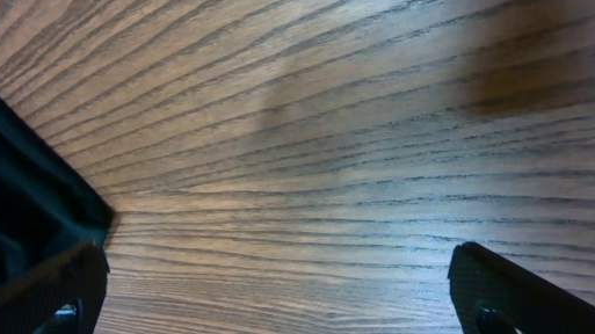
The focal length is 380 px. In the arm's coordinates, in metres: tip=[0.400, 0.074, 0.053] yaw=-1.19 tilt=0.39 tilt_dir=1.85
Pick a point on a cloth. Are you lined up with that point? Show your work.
Cloth: at (6, 208)
Spot straight below the gripper: (337, 158)
Offset right in the picture ≈ -0.204 m
Offset up in the picture ≈ -0.070 m
Picture right, in the arm's axes = (cos(yaw), sin(yaw)) = (cos(-1.19), sin(-1.19)) = (0.372, -0.928)
Picture up, in the arm's axes = (-sin(yaw), cos(yaw)) = (0.928, 0.372)
Move = offset right * picture right + offset up * picture up = -0.204 * (0.372, -0.928) + (-0.070) * (0.928, 0.372) = (-0.141, 0.163) m
New position = tip + move = (0.400, 0.074) + (-0.141, 0.163) = (0.259, 0.237) m
Length of the move = sqrt((-0.141)^2 + 0.163^2) = 0.216 m
Lined up (within 0.02 m)? 0.216 >= 0.02, so no
